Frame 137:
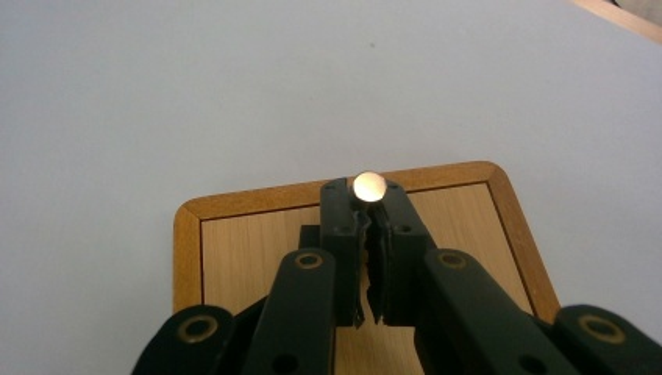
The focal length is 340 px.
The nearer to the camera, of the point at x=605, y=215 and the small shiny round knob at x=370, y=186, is the small shiny round knob at x=370, y=186.
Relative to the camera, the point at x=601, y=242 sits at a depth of 15.5 cm.
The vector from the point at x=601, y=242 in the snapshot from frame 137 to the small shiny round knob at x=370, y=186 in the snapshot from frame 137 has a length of 13.5 cm.
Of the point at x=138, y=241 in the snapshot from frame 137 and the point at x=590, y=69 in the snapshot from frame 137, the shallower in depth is the point at x=138, y=241 in the snapshot from frame 137.
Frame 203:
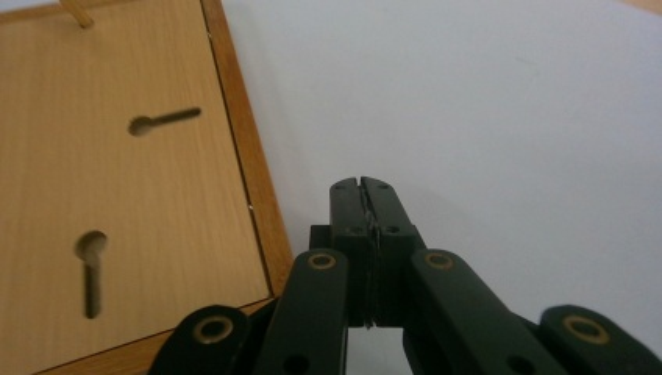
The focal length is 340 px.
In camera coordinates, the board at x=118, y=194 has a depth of 14.3 cm.
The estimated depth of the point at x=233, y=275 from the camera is 12.3 cm.
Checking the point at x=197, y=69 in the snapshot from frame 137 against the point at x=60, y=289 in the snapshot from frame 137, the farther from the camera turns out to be the point at x=197, y=69 in the snapshot from frame 137.
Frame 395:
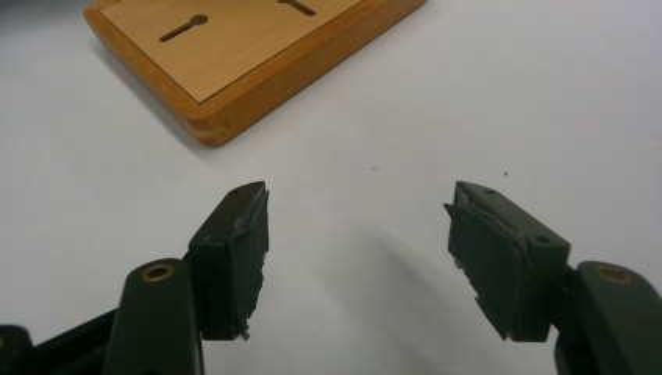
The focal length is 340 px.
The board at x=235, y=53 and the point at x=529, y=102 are 14.9 cm apart.
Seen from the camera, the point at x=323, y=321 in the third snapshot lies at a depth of 12.2 cm.
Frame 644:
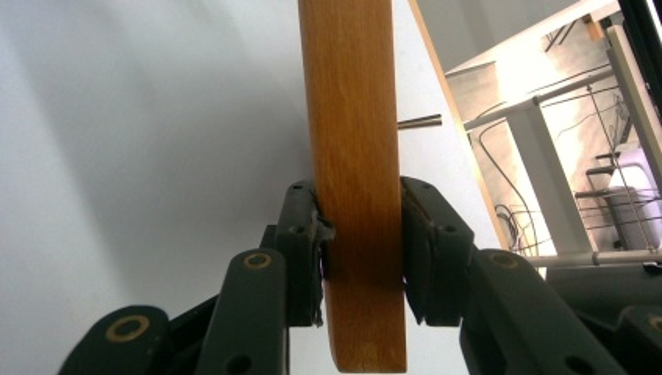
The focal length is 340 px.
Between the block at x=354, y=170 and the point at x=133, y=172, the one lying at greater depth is the point at x=133, y=172.
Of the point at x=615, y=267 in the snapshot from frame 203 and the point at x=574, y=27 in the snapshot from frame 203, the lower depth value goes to the point at x=615, y=267 in the snapshot from frame 203.
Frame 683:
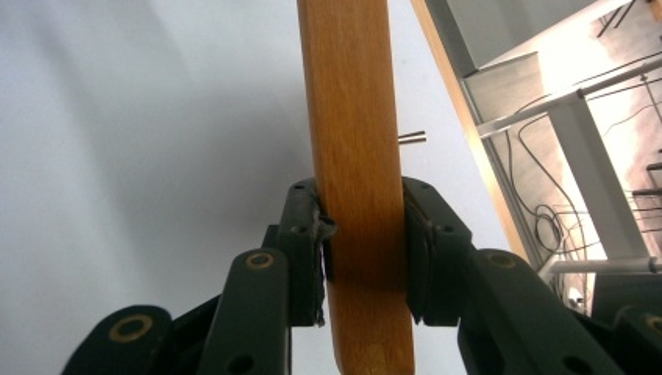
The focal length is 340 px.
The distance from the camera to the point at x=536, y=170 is 184.1 cm.
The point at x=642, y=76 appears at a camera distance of 122.6 cm.
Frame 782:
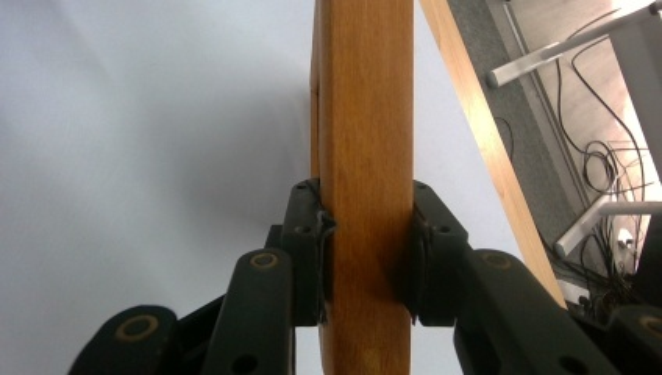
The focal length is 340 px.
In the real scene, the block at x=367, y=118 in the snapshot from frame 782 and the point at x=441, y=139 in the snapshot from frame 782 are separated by 25.0 cm, point to point.
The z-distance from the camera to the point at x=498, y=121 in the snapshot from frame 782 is 133.2 cm.
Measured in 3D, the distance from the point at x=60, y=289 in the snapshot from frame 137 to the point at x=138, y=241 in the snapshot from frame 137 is 3.2 cm.
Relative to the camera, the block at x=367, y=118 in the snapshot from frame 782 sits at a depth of 8.5 cm.
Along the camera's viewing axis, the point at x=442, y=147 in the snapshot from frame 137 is 17.2 cm out.
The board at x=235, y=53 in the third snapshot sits 16.3 cm from the camera.
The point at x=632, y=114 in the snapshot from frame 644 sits 95.7 cm from the camera.
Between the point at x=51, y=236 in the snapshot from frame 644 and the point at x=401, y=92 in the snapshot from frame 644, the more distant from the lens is the point at x=401, y=92 in the snapshot from frame 644.
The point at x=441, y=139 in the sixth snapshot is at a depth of 31.5 cm.
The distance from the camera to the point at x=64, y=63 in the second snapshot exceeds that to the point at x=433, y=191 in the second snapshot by 2.8 cm.
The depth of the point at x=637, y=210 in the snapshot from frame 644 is 287.9 cm.
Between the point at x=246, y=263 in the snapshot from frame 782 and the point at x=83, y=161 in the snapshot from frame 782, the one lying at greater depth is the point at x=83, y=161 in the snapshot from frame 782.
